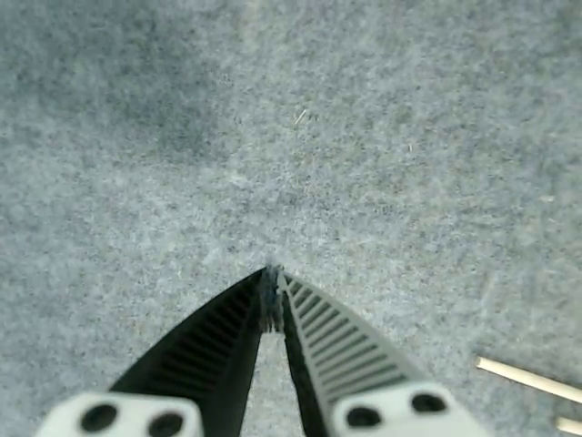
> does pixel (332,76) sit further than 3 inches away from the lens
yes
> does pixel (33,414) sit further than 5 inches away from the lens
yes
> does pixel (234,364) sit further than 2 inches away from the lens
yes
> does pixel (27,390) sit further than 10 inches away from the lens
no
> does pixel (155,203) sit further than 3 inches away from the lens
yes
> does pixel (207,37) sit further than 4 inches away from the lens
yes
